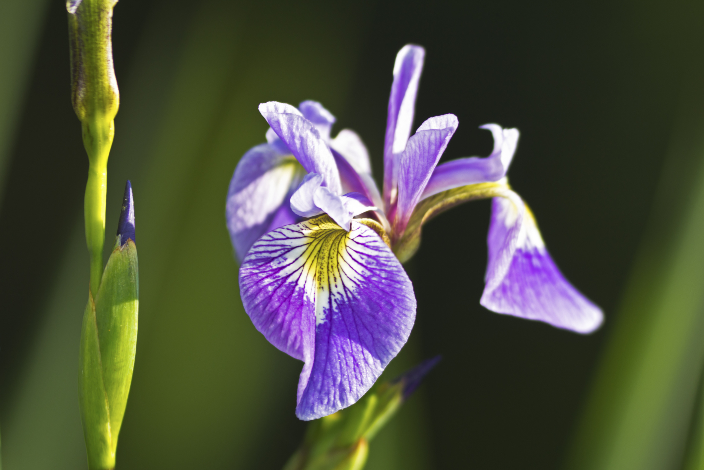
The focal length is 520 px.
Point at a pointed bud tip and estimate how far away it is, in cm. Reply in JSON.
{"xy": [127, 217], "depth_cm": 10.2}
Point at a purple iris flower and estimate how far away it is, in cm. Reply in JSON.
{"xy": [370, 236], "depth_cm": 11.1}
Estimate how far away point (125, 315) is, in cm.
10.0
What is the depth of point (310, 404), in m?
0.101
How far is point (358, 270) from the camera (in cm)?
11.3
